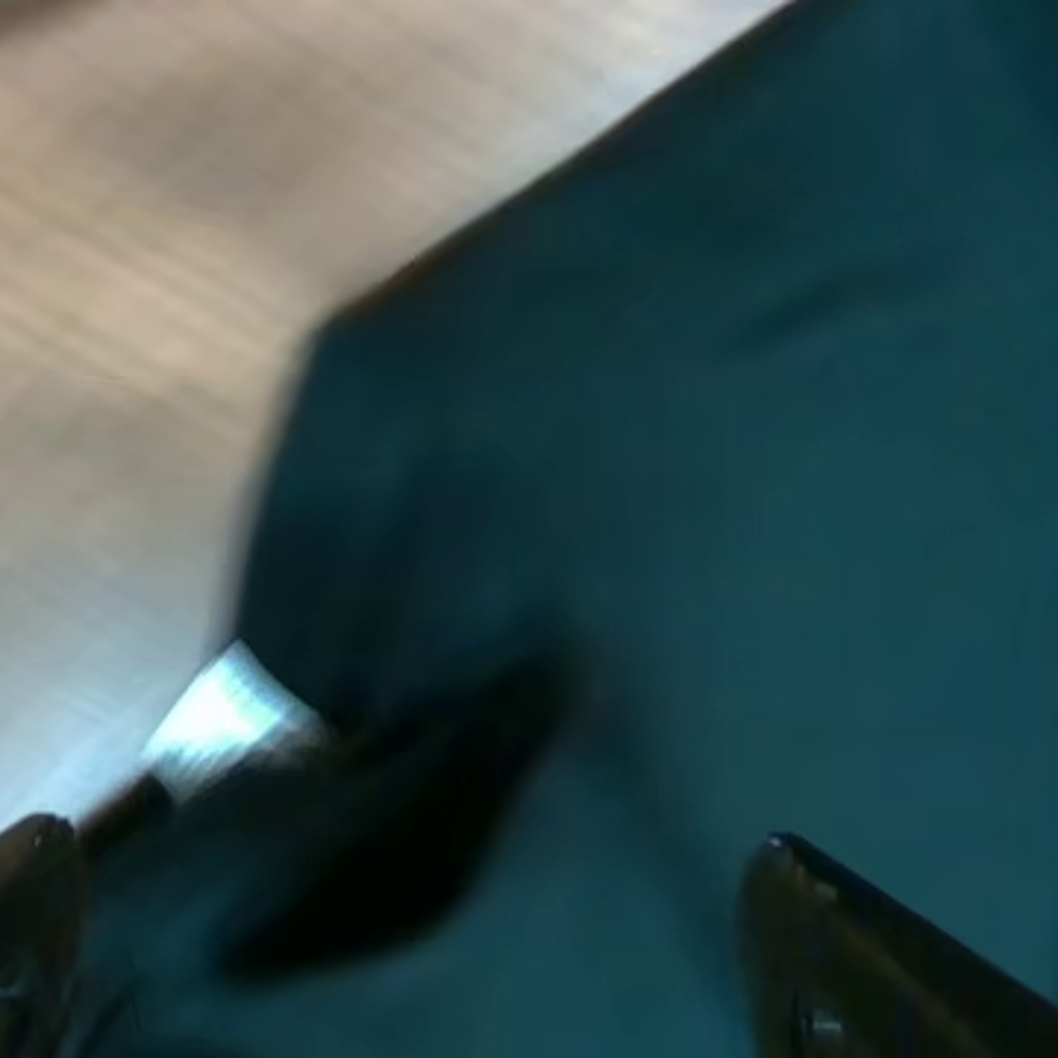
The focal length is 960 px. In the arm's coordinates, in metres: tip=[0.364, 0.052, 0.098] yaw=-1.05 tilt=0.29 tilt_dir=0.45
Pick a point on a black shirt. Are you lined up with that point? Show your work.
Black shirt: pixel (886, 383)
Going straight down, the gripper lands at: (400, 605)
Error right in the picture ≈ 0.101 m
Error up in the picture ≈ 0.049 m
Picture right, in the arm's axes = (cos(yaw), sin(yaw)) = (cos(-1.05), sin(-1.05)) = (0.498, -0.867)
Picture up, in the arm's axes = (-sin(yaw), cos(yaw)) = (0.867, 0.498)
Move = error right × picture right + error up × picture up = 0.101 × (0.498, -0.867) + 0.049 × (0.867, 0.498) = (0.093, -0.063) m
New position = tip + move = (0.364, 0.052) + (0.093, -0.063) = (0.457, -0.011) m
Length of the move = √(0.093² + (-0.063)²) = 0.112 m
Lined up (within 0.02 m)? 0.112 ≥ 0.02, so no
